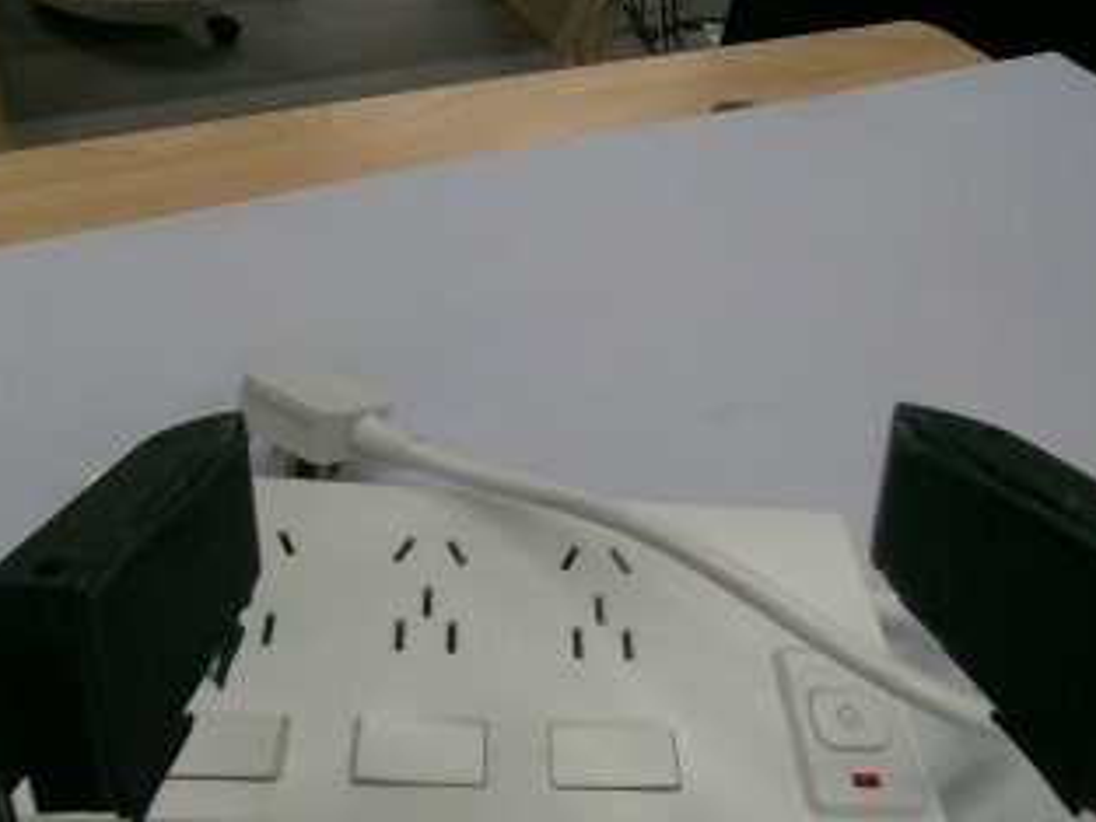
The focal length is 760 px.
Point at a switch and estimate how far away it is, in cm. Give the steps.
Location: (607, 757)
Endpoints: (551, 755), (677, 755)
Size in pixels = 677 - 551 = 126 px
True size ≈ 2.9 cm
Distance = focal length · true size / size in pixels = 760 · 2.9 / 126 = 17.5 cm
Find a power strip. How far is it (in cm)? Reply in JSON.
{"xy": [498, 673], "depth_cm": 18.2}
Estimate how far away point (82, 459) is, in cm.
23.5
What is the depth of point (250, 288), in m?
0.290
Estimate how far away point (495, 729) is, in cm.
17.3
